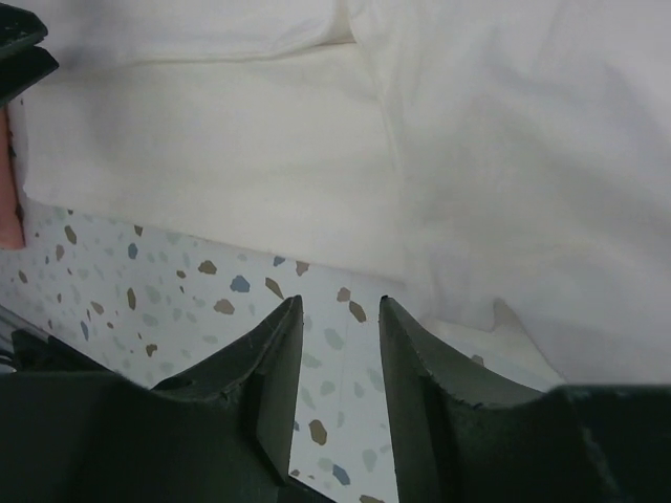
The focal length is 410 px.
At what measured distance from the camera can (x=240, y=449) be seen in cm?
6.6

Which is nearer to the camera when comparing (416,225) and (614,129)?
(614,129)

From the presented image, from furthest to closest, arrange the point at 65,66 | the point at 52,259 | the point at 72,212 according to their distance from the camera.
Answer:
the point at 52,259
the point at 72,212
the point at 65,66

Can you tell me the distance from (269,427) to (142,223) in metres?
0.281

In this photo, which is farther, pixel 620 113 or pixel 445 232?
pixel 445 232

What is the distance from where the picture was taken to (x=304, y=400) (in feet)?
0.907

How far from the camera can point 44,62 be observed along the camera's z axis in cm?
26.9

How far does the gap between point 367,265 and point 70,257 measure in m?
0.326

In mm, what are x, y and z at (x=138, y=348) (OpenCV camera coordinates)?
(-185, 82, 370)

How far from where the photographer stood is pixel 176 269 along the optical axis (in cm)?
31.6

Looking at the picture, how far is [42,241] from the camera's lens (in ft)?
1.376

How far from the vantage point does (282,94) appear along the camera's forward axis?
232 millimetres

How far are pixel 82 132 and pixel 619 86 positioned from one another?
1.229ft

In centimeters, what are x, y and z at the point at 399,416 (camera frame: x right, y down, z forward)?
(1.4, 4.0, 10.5)

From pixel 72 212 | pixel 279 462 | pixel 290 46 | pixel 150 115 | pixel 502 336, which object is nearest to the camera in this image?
pixel 279 462

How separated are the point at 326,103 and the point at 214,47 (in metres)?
0.089

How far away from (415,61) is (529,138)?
0.208ft

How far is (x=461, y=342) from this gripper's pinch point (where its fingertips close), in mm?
87

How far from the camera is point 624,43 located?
0.495 feet

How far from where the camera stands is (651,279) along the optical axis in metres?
0.163

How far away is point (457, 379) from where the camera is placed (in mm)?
76

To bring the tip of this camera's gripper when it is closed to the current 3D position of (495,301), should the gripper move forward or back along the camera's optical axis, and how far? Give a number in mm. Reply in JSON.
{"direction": "forward", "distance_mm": 47}

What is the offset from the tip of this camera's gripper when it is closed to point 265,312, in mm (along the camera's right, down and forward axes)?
(-51, 19, 127)

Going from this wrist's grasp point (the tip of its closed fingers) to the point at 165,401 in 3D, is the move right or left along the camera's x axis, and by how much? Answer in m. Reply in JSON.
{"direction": "left", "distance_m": 0.017}

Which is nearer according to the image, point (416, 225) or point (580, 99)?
point (580, 99)

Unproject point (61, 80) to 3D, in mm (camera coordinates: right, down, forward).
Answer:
(-235, -148, 339)

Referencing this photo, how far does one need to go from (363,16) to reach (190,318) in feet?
0.795
